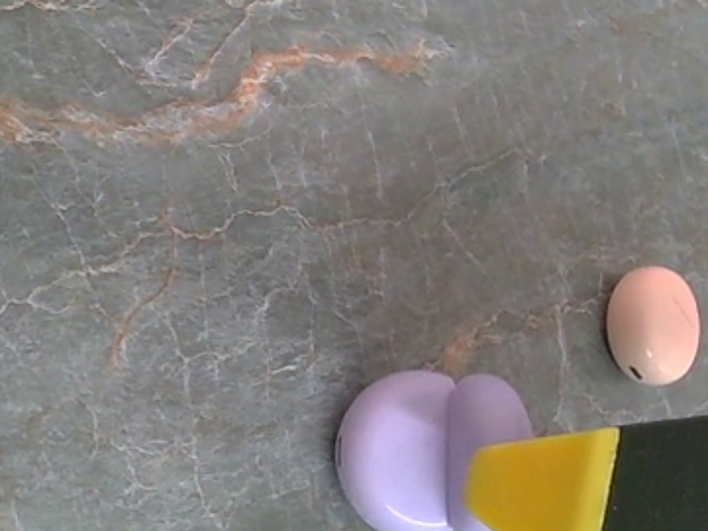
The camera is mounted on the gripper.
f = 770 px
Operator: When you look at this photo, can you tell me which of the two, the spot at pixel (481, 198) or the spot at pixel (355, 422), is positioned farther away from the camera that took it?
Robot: The spot at pixel (481, 198), it's more distant.
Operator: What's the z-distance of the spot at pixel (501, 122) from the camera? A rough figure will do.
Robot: It's 30 centimeters away.
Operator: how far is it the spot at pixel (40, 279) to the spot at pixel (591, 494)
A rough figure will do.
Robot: The distance is about 13 centimeters.
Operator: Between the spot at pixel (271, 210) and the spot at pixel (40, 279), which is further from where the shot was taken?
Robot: The farther one is the spot at pixel (271, 210).
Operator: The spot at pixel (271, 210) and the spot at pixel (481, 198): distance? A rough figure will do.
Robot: Close to 10 centimeters.
